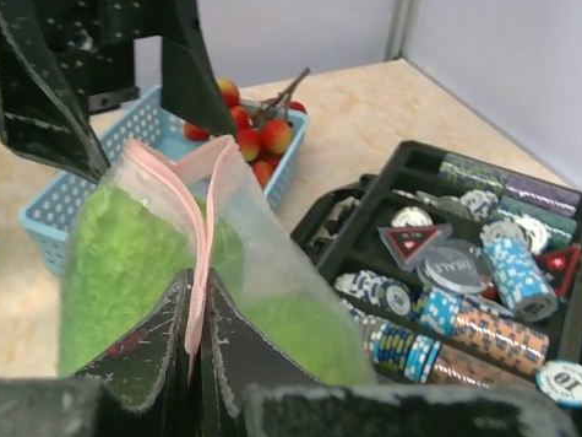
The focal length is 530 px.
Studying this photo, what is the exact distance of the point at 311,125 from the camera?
779 mm

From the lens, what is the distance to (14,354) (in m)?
0.461

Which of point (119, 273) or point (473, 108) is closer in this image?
point (119, 273)

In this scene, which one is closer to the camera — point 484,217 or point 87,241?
point 87,241

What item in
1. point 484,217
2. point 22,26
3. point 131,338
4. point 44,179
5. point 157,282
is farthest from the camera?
point 44,179

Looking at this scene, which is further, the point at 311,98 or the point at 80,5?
the point at 311,98

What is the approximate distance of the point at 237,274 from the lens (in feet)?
0.536

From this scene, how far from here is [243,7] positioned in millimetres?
827

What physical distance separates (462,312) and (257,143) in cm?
29.1

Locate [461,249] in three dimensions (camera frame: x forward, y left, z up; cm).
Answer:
(52.0, -15.5, -2.9)

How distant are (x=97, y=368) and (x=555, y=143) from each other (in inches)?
31.09

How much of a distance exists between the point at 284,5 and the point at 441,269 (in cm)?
54.8

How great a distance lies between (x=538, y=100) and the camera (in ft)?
2.515

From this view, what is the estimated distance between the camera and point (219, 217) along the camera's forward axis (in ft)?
0.534

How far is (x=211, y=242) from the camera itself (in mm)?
144

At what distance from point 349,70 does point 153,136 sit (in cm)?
38.1

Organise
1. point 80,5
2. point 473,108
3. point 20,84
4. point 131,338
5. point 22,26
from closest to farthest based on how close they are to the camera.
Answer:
1. point 131,338
2. point 22,26
3. point 20,84
4. point 80,5
5. point 473,108

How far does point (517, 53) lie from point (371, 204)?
0.369 meters

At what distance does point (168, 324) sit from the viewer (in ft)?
0.326

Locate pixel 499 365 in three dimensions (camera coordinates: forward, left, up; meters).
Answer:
(0.443, -0.160, -0.114)

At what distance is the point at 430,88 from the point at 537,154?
0.189 m

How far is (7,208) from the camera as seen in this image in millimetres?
602

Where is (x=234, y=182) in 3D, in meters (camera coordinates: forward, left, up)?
(0.173, 0.019, 0.012)
